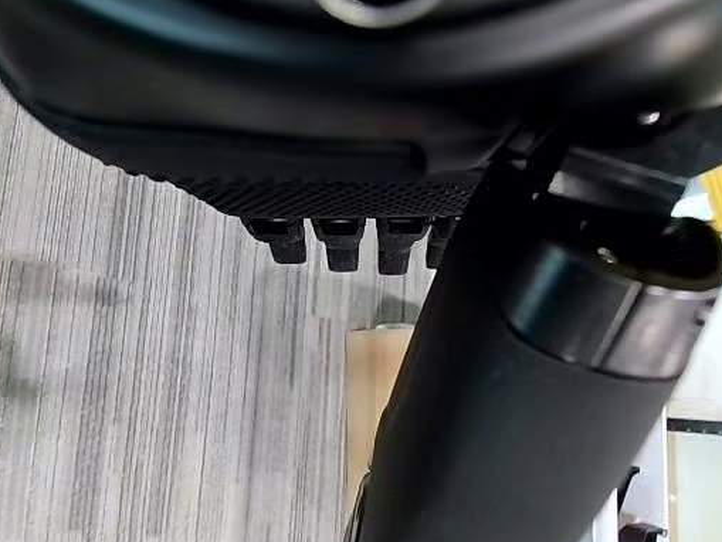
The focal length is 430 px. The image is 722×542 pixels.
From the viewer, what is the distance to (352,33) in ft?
0.151

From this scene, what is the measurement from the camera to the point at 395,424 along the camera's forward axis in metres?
0.072

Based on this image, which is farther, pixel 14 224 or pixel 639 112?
pixel 14 224

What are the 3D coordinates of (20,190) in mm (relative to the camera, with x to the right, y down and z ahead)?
(-379, -88, 498)

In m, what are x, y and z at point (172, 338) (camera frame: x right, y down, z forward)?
(-0.263, 0.095, 0.601)

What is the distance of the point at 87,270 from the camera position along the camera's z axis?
0.537 metres

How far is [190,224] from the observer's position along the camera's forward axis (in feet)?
2.078

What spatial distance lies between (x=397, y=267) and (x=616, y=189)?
112 mm

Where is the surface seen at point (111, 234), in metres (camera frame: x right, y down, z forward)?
(-0.316, -0.044, 0.559)

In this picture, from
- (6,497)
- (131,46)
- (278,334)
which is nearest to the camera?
(131,46)

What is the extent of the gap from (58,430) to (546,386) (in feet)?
2.001

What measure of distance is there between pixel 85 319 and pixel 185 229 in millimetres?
173

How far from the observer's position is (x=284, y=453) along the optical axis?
2.335 ft

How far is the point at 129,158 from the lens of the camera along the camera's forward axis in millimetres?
62

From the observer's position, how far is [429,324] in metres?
0.066

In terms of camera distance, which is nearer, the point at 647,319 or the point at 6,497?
the point at 647,319

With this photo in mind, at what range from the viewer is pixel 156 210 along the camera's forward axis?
60.1 cm

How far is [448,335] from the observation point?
0.062 metres

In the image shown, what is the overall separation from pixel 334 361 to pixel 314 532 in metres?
0.304

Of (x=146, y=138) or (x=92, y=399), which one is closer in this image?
(x=146, y=138)

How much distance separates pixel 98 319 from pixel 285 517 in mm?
437

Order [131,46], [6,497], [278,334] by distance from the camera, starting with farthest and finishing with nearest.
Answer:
[278,334] → [6,497] → [131,46]

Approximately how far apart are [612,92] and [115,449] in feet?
2.118
